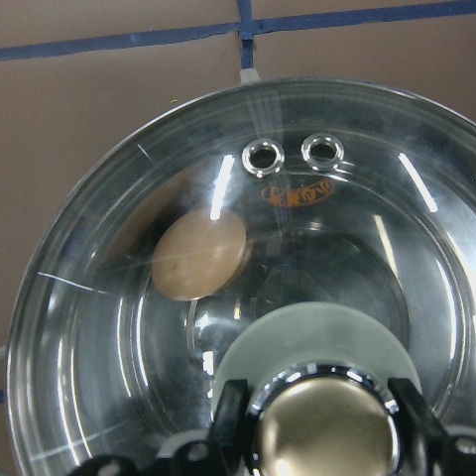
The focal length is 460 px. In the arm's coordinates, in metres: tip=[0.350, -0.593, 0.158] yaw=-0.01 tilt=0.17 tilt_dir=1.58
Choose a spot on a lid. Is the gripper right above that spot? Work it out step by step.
Lid: at (266, 197)
Going straight down, the gripper lands at: (316, 404)
Gap right in the picture ≈ -0.019 m
Gap up in the picture ≈ 0.081 m
Picture right, in the arm's axes = (cos(yaw), sin(yaw)) = (cos(-0.01), sin(-0.01)) = (1.000, -0.010)
Picture up, in the arm's axes = (-sin(yaw), cos(yaw)) = (0.010, 1.000)
Move = gap right · picture right + gap up · picture up = -0.019 · (1.000, -0.010) + 0.081 · (0.010, 1.000) = (-0.018, 0.081) m
Target = tip + move = (0.350, -0.593) + (-0.018, 0.081) = (0.332, -0.512) m
Length of the move = √((-0.018)² + 0.081²) = 0.083 m
Lined up (within 0.02 m)? 0.083 ≥ 0.02, so no
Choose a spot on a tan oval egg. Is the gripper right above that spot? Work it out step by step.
Tan oval egg: at (199, 252)
Going straight down, the gripper lands at: (316, 404)
Gap right in the picture ≈ -0.053 m
Gap up in the picture ≈ 0.055 m
Picture right, in the arm's axes = (cos(yaw), sin(yaw)) = (cos(-0.01), sin(-0.01)) = (1.000, -0.010)
Picture up, in the arm's axes = (-sin(yaw), cos(yaw)) = (0.010, 1.000)
Move = gap right · picture right + gap up · picture up = -0.053 · (1.000, -0.010) + 0.055 · (0.010, 1.000) = (-0.052, 0.056) m
Target = tip + move = (0.350, -0.593) + (-0.052, 0.056) = (0.298, -0.537) m
Length of the move = √((-0.052)² + 0.056²) = 0.076 m
Lined up (within 0.02 m)? 0.076 ≥ 0.02, so no
